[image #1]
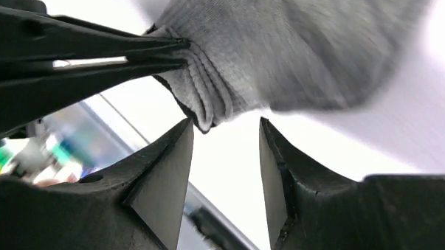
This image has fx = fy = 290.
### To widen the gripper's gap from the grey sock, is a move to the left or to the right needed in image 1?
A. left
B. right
A

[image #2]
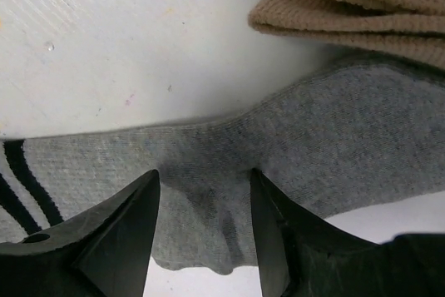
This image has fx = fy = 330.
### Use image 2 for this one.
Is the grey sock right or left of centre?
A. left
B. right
B

